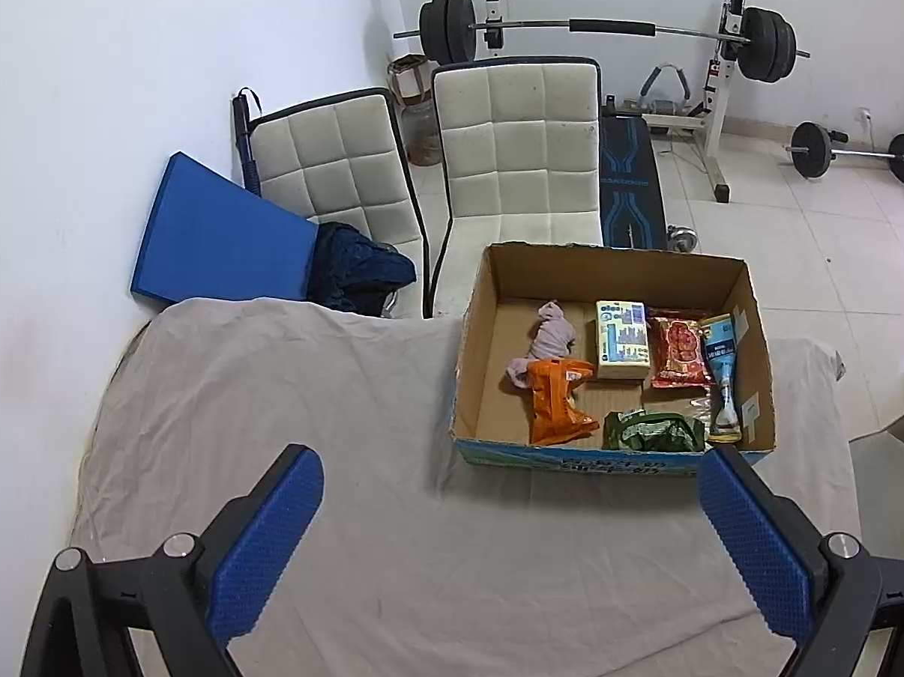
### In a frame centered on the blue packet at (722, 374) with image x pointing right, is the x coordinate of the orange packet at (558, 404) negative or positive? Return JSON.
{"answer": "negative"}

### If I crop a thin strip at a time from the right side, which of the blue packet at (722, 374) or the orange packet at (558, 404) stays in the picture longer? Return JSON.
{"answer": "the orange packet"}

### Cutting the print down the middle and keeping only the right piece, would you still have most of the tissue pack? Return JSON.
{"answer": "yes"}

